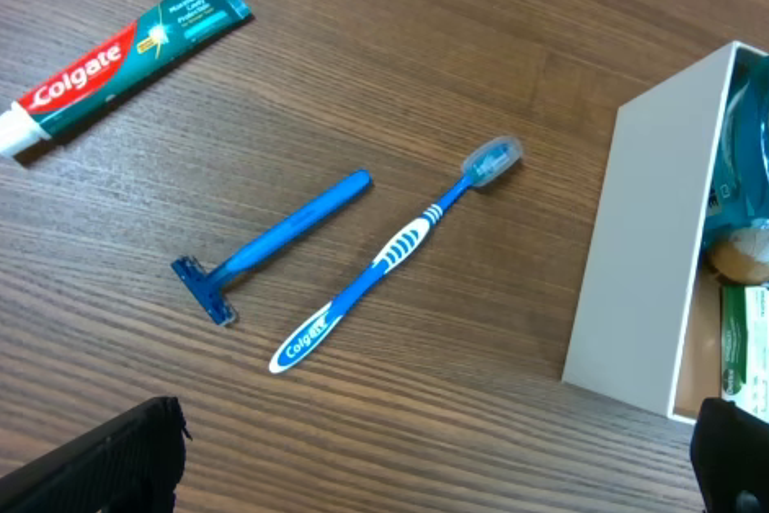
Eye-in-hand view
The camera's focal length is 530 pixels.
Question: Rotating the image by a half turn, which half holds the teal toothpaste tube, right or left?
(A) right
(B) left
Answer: (A) right

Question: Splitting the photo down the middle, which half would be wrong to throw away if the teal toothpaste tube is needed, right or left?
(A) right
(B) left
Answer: (B) left

